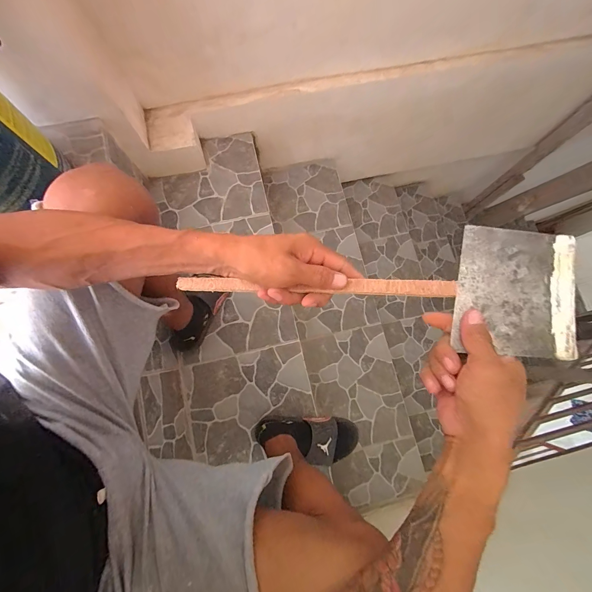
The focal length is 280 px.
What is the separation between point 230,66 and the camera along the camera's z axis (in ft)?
2.29

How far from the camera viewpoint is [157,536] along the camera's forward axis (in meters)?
0.33

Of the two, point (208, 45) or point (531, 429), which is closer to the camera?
point (208, 45)

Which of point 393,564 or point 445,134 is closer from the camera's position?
point 393,564

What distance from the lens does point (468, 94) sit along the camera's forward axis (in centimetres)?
92.1

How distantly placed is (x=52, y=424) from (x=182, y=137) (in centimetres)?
72.1

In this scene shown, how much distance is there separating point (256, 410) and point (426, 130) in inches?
44.98

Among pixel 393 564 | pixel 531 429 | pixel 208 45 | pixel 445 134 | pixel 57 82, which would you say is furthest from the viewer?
pixel 531 429

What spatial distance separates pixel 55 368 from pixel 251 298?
0.48 metres

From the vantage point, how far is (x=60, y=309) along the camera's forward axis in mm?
325

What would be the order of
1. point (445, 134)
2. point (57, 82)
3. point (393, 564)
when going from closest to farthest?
point (393, 564), point (57, 82), point (445, 134)

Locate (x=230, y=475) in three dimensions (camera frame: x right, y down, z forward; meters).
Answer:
(-0.097, 0.265, 0.406)

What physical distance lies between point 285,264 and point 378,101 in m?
0.90

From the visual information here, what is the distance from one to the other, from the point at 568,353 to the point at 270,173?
1018 millimetres

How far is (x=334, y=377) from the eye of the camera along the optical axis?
37.50 inches

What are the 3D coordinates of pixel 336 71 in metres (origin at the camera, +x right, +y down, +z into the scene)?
(0.116, -0.649, 0.797)

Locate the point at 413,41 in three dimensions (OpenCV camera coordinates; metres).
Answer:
(0.330, -0.712, 0.773)

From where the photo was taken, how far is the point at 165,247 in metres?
0.27

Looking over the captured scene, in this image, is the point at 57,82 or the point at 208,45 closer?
the point at 57,82

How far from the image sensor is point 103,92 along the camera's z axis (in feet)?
1.85

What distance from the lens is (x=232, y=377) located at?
0.74 metres

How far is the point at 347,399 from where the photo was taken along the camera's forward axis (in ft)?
3.08

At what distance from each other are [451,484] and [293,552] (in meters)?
0.18
